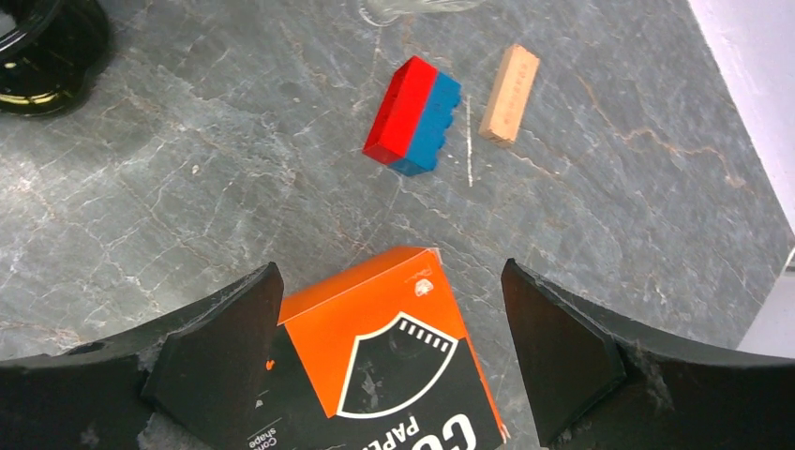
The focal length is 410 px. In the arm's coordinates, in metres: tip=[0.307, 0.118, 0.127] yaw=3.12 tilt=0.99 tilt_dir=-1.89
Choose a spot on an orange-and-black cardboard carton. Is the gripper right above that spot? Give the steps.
Orange-and-black cardboard carton: at (367, 341)
Going straight down, the gripper lands at: (318, 259)
Gap right in the picture ≈ 0.013 m
Gap up in the picture ≈ -0.041 m
Picture right, in the arm's axes = (cos(yaw), sin(yaw)) = (cos(3.12), sin(3.12)) = (-1.000, 0.022)
Picture up, in the arm's axes = (-sin(yaw), cos(yaw)) = (-0.022, -1.000)
Move = gap right · picture right + gap up · picture up = 0.013 · (-1.000, 0.022) + (-0.041) · (-0.022, -1.000) = (-0.012, 0.041) m
New position = tip + move = (0.307, 0.118) + (-0.012, 0.041) = (0.295, 0.159) m
Length of the move = √((-0.012)² + 0.041²) = 0.043 m
Lined up (within 0.02 m)? 0.043 ≥ 0.02, so no
